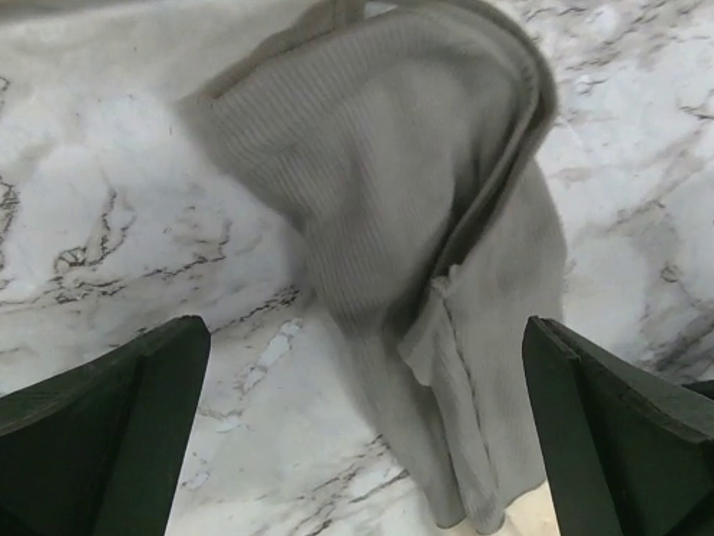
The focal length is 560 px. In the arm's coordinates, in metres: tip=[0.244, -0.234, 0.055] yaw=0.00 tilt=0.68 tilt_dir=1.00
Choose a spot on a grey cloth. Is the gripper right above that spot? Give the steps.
Grey cloth: pixel (389, 121)
Where the gripper would land: (333, 298)
Error right in the image ≈ 0.016 m
Error up in the image ≈ 0.052 m
Image right, in the arm's axes = (cos(yaw), sin(yaw)) = (cos(0.00), sin(0.00)) = (1.000, 0.000)
Image up, in the arm's axes = (-sin(yaw), cos(yaw)) = (0.000, 1.000)
Move = error right × image right + error up × image up = 0.016 × (1.000, 0.000) + 0.052 × (0.000, 1.000) = (0.016, 0.052) m
Goal = tip + move = (0.244, -0.234) + (0.016, 0.052) = (0.260, -0.182) m
Distance to move = √(0.016² + 0.052²) = 0.054 m
Lined up (within 0.02 m)? 0.054 ≥ 0.02, so no
